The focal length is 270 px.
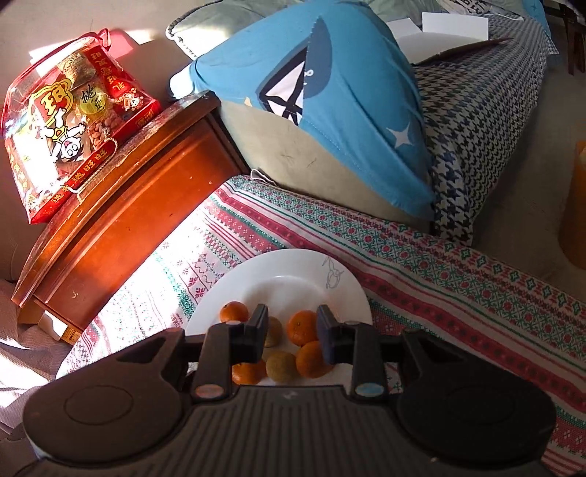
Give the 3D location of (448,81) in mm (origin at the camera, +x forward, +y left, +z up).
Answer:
(320, -254, 262)

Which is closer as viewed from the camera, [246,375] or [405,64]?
[405,64]

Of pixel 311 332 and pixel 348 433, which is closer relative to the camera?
pixel 348 433

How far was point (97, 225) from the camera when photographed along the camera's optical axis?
0.346 m

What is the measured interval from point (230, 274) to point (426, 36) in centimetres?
82.7

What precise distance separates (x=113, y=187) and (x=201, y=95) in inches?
7.58

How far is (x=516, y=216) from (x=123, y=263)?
848mm

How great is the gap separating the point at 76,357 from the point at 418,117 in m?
0.600

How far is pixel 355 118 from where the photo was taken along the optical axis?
0.196m

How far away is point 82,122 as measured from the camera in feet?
1.275

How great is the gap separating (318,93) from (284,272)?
179 mm

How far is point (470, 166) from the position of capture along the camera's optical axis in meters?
0.315

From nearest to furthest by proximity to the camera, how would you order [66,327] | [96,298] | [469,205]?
[469,205] < [96,298] < [66,327]

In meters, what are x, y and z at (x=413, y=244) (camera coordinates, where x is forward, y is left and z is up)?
(0.238, -0.117, 0.002)

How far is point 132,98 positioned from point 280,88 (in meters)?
0.393

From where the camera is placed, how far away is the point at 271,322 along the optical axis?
234mm

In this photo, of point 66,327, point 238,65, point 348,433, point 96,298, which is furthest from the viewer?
point 66,327

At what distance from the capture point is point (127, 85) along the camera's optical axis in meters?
0.411

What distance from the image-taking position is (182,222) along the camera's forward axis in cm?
43.1

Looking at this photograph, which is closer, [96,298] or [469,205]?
[469,205]

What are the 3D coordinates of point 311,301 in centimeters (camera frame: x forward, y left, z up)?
(25.3, -2.1, -5.1)

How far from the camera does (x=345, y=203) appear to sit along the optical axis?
1.016 ft

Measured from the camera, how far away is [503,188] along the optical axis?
0.547 meters
